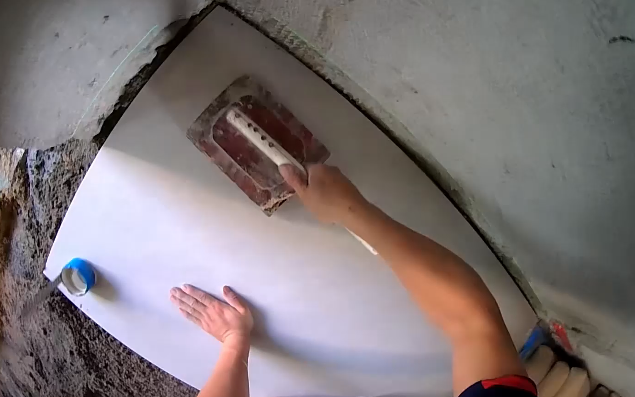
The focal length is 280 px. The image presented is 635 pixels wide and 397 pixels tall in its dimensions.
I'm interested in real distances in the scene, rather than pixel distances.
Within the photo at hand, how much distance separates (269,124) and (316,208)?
16.8cm

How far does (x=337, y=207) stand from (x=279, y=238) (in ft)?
0.62

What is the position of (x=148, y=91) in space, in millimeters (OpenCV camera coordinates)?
(-339, -218, 469)

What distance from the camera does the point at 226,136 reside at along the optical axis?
0.45 metres

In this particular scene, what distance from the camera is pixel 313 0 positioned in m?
0.30

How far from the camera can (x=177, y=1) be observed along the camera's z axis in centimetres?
33.7

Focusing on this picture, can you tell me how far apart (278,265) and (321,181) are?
0.22 meters

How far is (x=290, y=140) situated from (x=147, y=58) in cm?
32.9

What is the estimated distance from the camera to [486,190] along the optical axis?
0.44 meters

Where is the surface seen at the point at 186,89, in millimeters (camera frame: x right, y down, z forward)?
(-264, -222, 501)

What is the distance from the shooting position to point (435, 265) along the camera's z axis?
1.091 feet

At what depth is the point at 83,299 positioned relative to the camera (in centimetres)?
44.2

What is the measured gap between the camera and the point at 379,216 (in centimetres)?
37.3

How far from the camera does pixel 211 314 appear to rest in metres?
0.50

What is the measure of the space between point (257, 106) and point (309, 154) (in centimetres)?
12.2

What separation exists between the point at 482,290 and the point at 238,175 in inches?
16.11

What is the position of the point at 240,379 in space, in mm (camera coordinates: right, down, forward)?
(-126, 317, 406)

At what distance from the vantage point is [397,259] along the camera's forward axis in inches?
13.87
